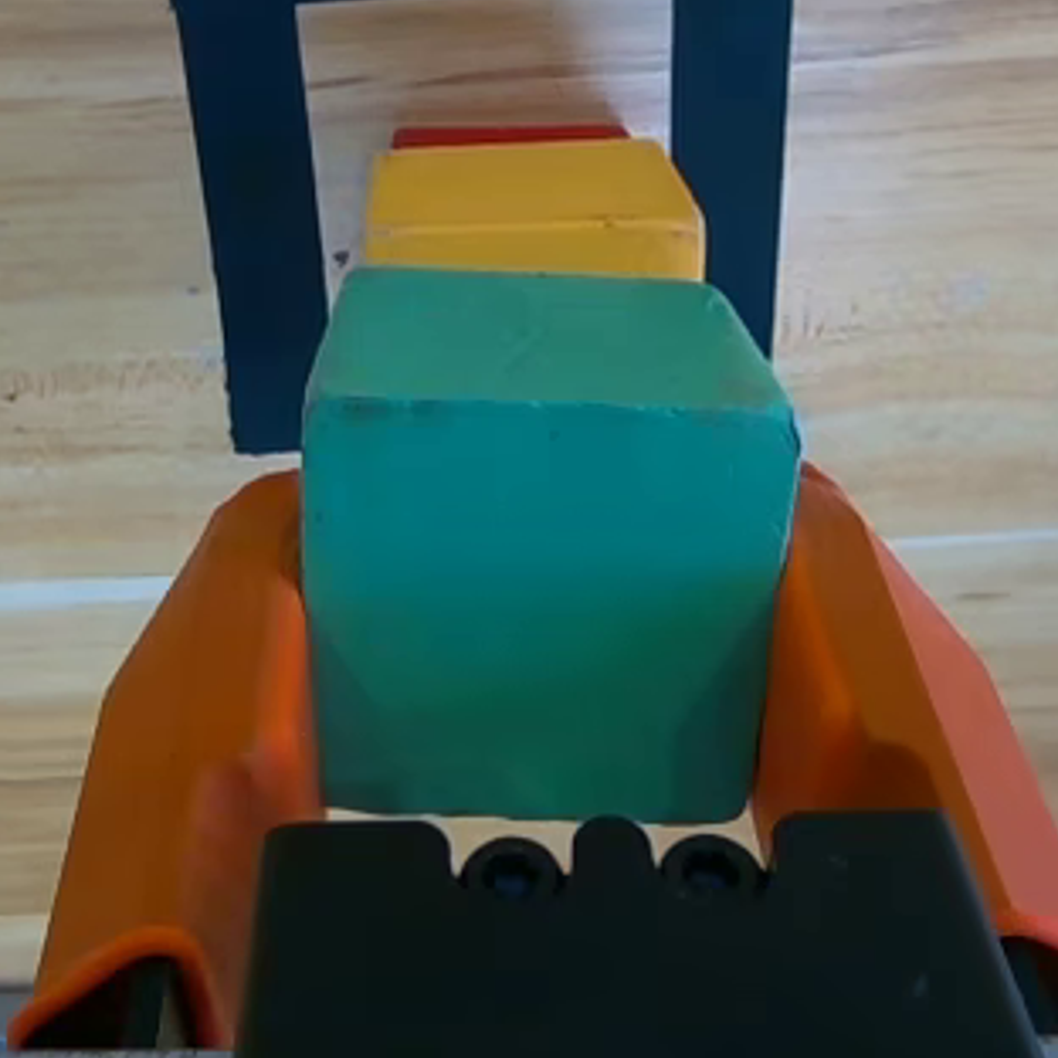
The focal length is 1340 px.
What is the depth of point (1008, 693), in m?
0.28
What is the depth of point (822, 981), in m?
0.07
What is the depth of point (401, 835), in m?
0.08
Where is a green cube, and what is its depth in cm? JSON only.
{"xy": [551, 459], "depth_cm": 11.0}
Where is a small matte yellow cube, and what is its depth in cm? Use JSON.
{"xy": [564, 205], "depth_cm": 16.2}
